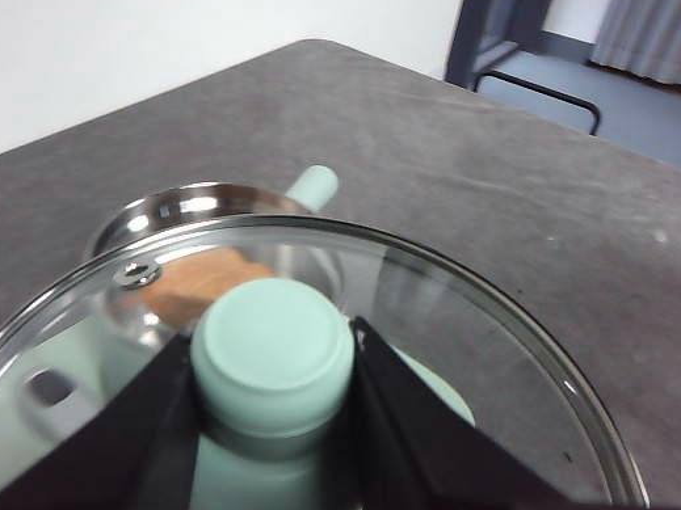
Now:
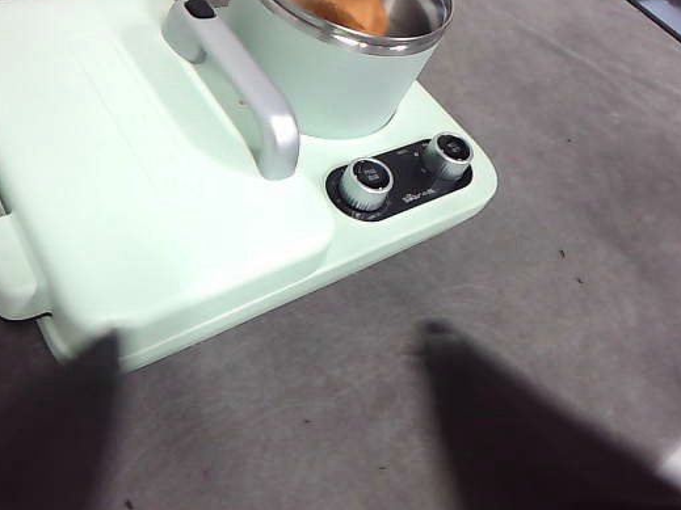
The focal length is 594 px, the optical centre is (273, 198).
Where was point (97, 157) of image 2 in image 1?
out of view
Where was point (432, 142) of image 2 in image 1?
hidden
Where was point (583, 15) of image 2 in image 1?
[474, 136]
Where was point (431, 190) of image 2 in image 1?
hidden
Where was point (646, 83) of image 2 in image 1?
[564, 187]
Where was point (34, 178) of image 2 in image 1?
out of view
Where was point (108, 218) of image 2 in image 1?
out of view
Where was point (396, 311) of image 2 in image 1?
out of view
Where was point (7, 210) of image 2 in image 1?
out of view
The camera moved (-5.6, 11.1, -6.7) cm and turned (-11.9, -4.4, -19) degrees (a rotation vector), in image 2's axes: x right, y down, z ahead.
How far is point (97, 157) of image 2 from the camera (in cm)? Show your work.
Match in image 1: out of view, so can't triangulate
Depth: about 33.4 cm
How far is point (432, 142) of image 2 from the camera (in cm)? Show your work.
Match in image 1: hidden, so can't triangulate
Depth: about 44.3 cm
